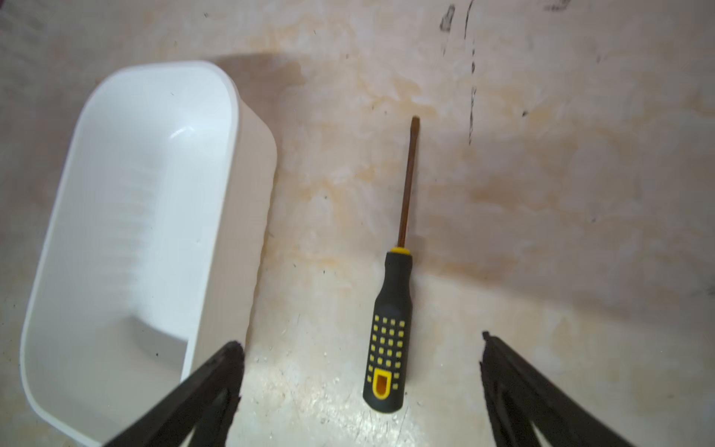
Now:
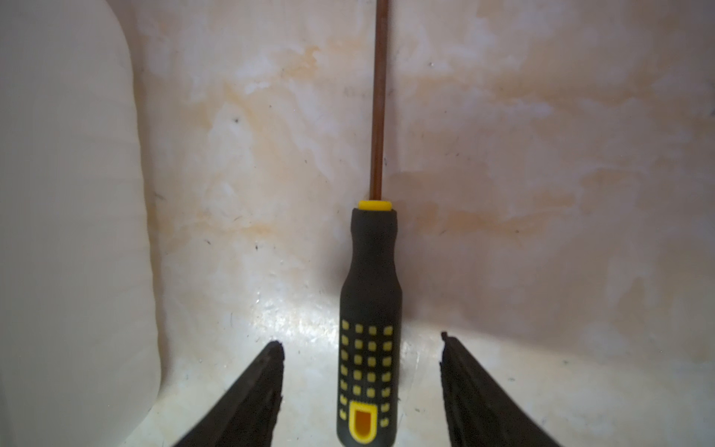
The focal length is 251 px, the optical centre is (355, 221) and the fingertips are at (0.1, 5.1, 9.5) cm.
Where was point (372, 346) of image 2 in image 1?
[392, 332]
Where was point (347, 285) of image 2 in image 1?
[378, 298]
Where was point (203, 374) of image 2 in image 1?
[270, 359]
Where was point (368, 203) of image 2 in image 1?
[396, 249]
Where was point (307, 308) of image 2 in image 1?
[350, 316]
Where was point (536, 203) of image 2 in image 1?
[497, 261]
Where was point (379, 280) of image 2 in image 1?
[398, 294]
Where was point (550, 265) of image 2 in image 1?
[506, 301]
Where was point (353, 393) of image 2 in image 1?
[377, 363]
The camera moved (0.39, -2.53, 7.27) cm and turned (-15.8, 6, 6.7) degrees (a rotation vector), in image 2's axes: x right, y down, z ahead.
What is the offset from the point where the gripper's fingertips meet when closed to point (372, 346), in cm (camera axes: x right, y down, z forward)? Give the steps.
Match in image 1: (392, 332)
Lens distortion: small
Corrected for the turn = (392, 332) rotated by (15.8, -6, -6.7) degrees = (371, 253)
Disparity in y = 253 - 346 = -93 px
Pixels from centre = 253 - 221 = 32 px
Depth = (focal length * move down - pixels from centre * move ahead) / disparity = (251 * (-2.53) - 32 * 7.27) / (-93) = (-635.03 - 232.64) / (-93) = -867.67 / (-93) = 9.3 cm
Right of the camera ~ 0.7 cm
Down from the camera ~ 4.3 cm
Offset = (right, down, depth) - fingertips = (0.7, 4.3, 9.3) - (0.1, 5.1, 9.5) = (0.6, -0.8, -0.2) cm
Would closing now pinch that exact spot? yes
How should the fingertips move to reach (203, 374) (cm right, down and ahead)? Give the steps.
Match in image 1: (270, 359)
Lens distortion: small
Corrected for the turn = (270, 359) rotated by (15.8, -6, -6.7) degrees = (262, 292)
Disparity in y = 292 - 374 = -82 px
Pixels from centre = 292 - 221 = 71 px
Depth = (focal length * move down - pixels from centre * move ahead) / disparity = (251 * (-2.53) - 71 * 7.27) / (-82) = (-635.03 - 516.17) / (-82) = -1151.2 / (-82) = 14.0 cm
Right of the camera ~ -8.5 cm
Down from the camera ~ 8.0 cm
Offset = (right, down, depth) - fingertips = (-8.5, 8.0, 14.0) - (0.1, 5.1, 9.5) = (-8.6, 2.9, 4.5) cm
Would closing now pinch that exact spot? no
